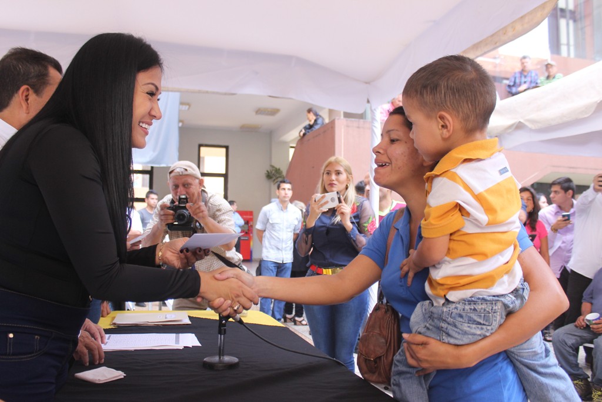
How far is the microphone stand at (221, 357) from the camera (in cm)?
156.8
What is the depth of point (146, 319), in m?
2.305
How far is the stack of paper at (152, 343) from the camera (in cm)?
187.4
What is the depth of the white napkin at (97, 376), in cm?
141.8
